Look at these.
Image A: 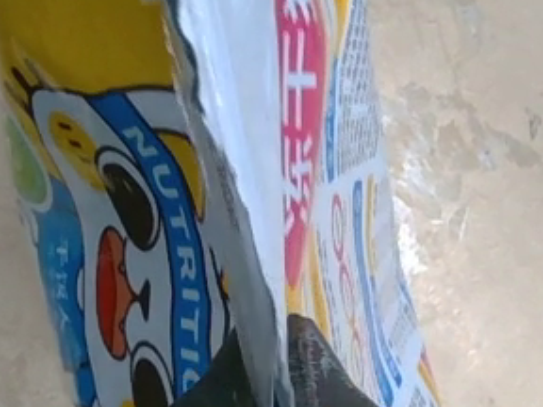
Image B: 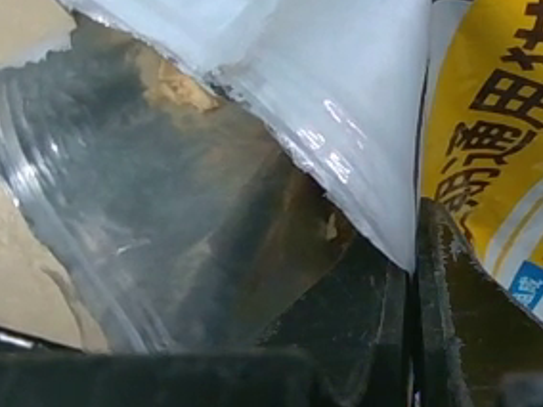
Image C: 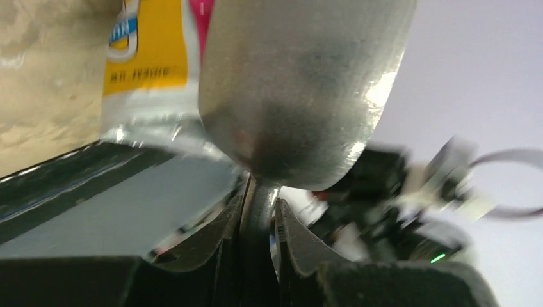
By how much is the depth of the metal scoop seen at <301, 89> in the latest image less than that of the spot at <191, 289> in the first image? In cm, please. 8.9 centimetres
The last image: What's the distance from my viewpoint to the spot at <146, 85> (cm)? 25.3 centimetres
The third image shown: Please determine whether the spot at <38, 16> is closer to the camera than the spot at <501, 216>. yes
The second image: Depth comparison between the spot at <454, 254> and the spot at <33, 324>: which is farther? the spot at <33, 324>
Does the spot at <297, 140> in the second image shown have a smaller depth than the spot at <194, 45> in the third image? yes
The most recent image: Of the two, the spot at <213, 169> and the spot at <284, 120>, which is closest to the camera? the spot at <284, 120>
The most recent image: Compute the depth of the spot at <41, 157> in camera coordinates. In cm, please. 33.8 centimetres
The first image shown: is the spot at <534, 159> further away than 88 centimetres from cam no
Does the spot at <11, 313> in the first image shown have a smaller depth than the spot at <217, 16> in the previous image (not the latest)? no
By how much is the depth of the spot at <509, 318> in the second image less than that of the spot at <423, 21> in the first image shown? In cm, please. 34.8 centimetres
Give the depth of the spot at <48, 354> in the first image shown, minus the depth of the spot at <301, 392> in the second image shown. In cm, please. 33.8 centimetres
